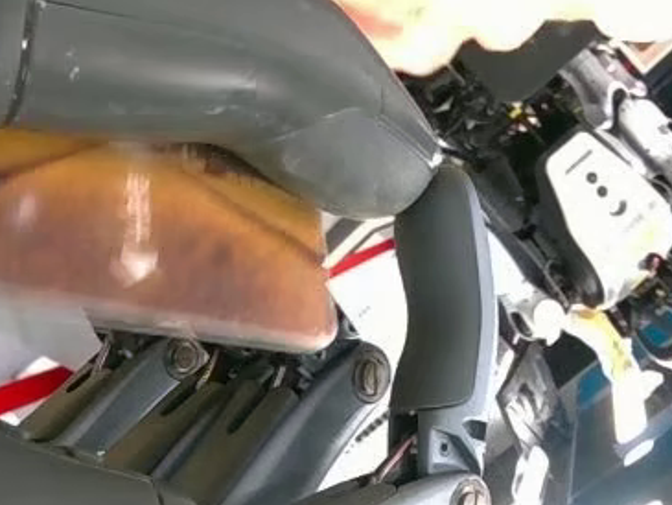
Estimate the true distance between the surface at [610, 338] and the surface at [577, 297].
Just about 0.13 meters.
How much is the distance from the surface at [573, 166] to the surface at [507, 144]?
That's roughly 0.21 meters.
Estimate the distance from the camera to the surface at [582, 198].
Somewhere near 1.85 meters.
Can you tell how far the surface at [610, 338] is from the camera?
The depth is 1.91 meters.
